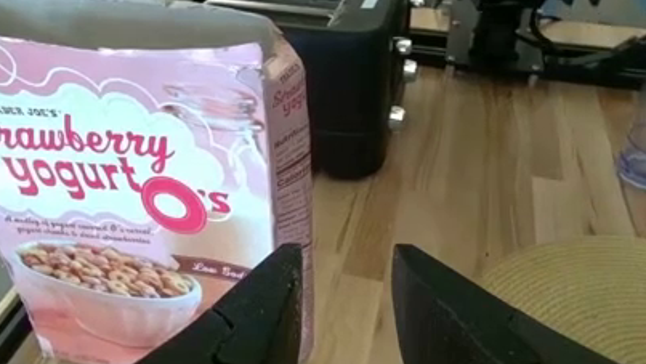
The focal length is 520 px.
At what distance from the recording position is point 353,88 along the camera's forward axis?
483 mm

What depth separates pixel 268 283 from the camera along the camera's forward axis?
3.32 inches

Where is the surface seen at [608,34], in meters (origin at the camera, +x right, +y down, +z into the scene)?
(0.431, -0.224, 0.793)

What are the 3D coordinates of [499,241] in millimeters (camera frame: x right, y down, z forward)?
(168, 56, 500)

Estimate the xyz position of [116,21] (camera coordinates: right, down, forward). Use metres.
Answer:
(-0.098, -0.076, 0.240)

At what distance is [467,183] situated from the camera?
0.560 metres

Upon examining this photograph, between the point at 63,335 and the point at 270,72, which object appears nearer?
the point at 270,72

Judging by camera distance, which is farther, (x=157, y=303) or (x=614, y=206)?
(x=614, y=206)

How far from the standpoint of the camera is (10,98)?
9.64 inches

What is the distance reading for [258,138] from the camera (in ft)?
0.753

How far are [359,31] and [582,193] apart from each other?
0.962 feet

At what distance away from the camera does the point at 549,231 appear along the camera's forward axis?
1.671 ft

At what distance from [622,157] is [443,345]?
57.1 centimetres

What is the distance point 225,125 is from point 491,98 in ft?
1.728

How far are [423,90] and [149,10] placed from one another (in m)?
0.504

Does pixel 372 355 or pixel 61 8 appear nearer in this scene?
pixel 61 8

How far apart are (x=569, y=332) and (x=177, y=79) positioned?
0.373 meters

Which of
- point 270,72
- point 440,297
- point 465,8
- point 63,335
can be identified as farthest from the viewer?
point 465,8

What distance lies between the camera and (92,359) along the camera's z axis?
39.3 centimetres

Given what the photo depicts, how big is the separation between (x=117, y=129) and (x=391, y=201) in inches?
13.50

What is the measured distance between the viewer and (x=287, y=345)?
0.268 ft

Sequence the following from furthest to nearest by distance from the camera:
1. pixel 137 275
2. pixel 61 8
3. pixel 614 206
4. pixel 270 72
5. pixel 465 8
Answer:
1. pixel 465 8
2. pixel 614 206
3. pixel 137 275
4. pixel 61 8
5. pixel 270 72

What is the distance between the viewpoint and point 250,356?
6.1cm
